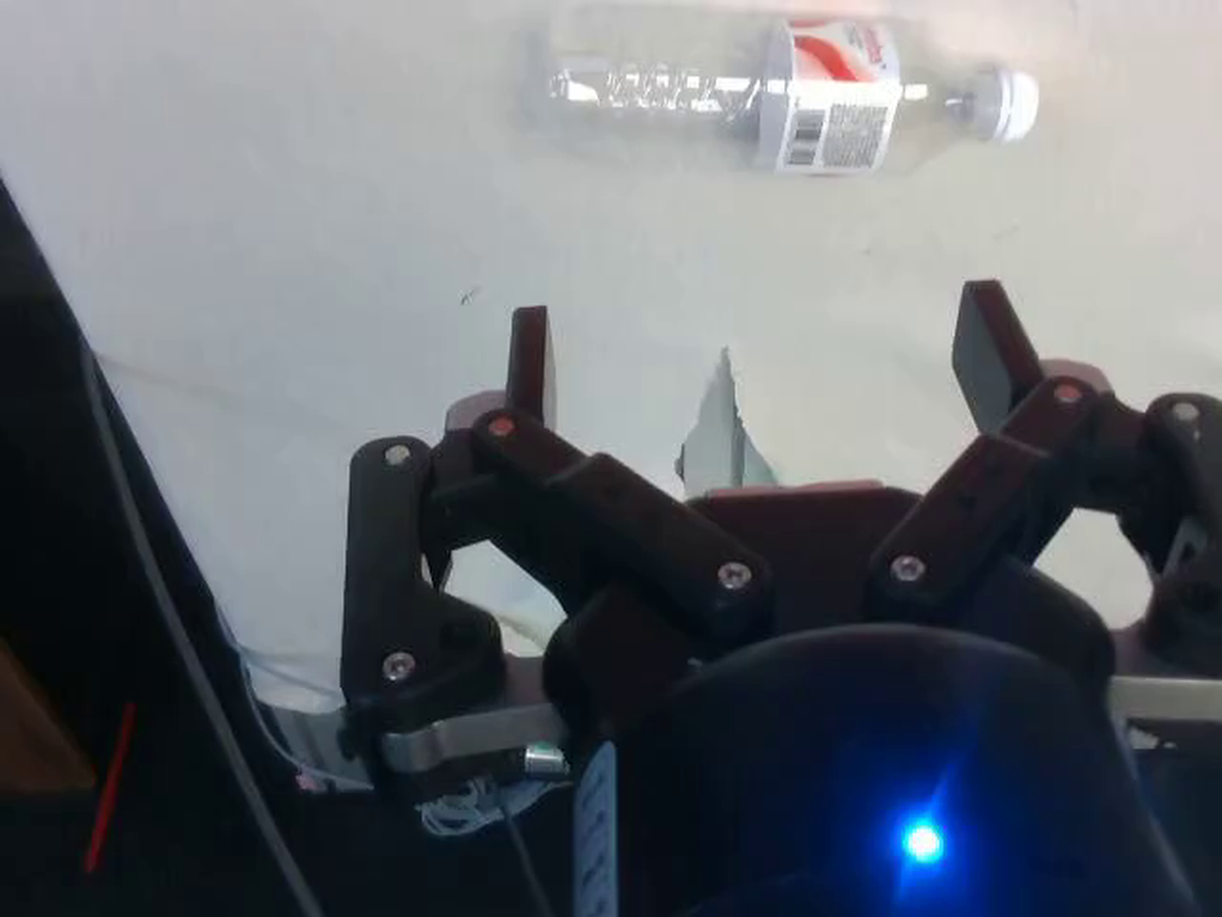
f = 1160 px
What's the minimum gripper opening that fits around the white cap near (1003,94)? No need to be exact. 1 in
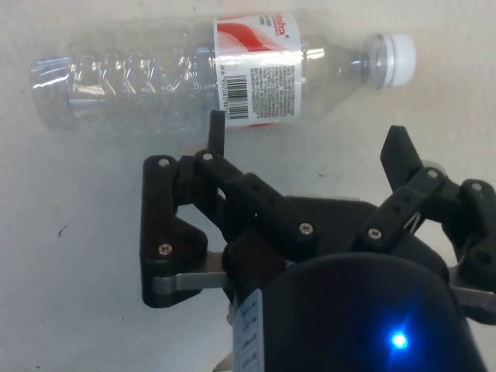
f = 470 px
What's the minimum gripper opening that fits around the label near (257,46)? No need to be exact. 2 in
